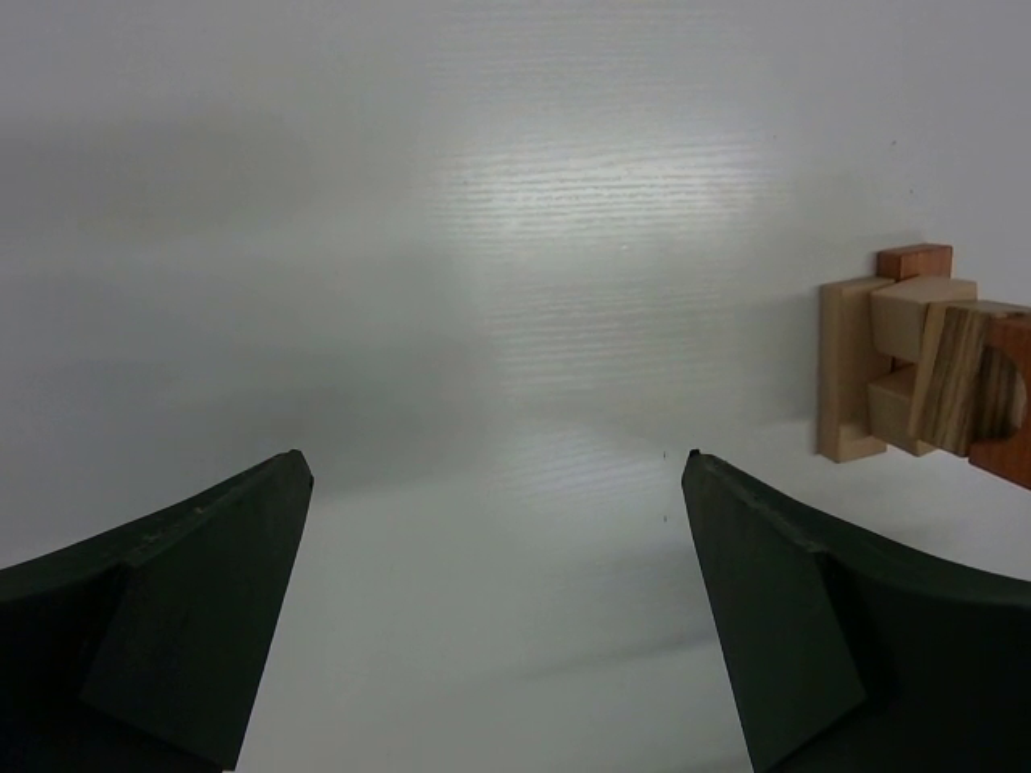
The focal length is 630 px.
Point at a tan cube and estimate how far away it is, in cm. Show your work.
Position in the image: (890, 393)
Edges: (888, 376), (905, 450)
Size in pixels = √((905 - 888)² + (450 - 376)²) = 76 px
Actual size ≈ 3.5 cm
Depth = focal length × actual size / size in pixels = 630 × 3.5 / 76 = 29.0 cm
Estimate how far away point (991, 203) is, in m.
0.309
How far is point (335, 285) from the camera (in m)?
0.252
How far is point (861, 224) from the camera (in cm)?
29.6
